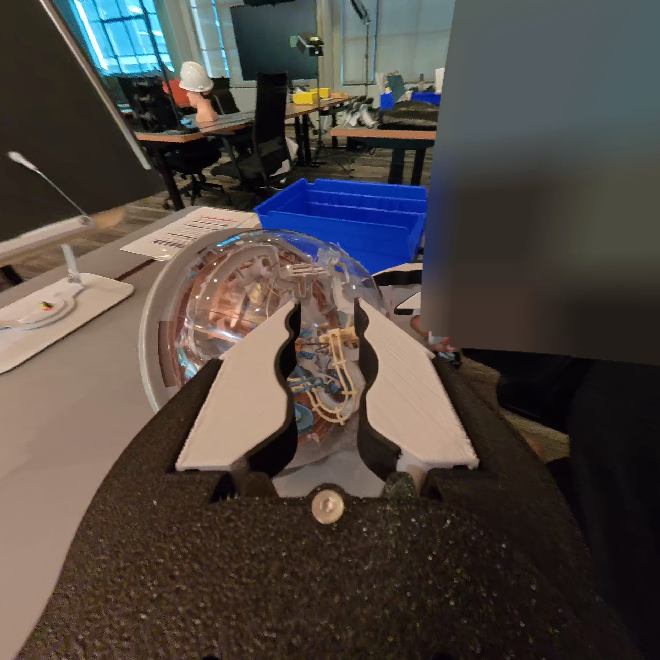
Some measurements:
1. Depth reading at the blue bin @ column 342, row 221, in millimeters?
454
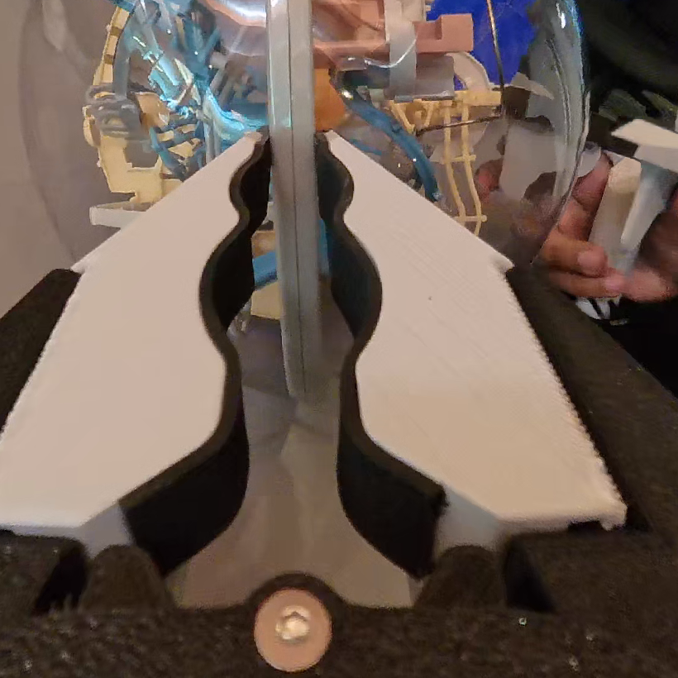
2. Depth reading at the spot at pixel column 280, row 298, in millimeters?
149
